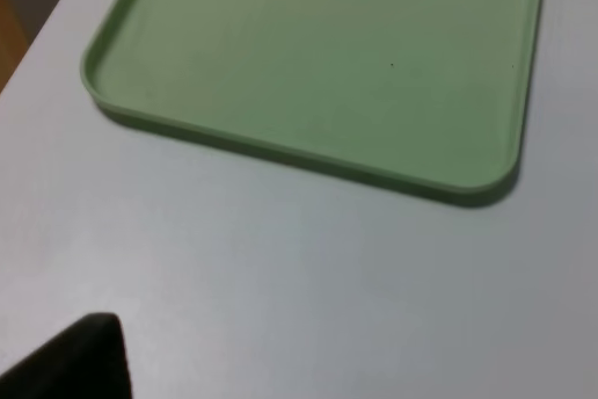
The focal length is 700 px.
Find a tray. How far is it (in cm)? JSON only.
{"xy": [351, 40], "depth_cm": 45.5}
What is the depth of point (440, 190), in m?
0.403
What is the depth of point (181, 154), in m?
0.402
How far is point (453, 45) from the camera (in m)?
0.459
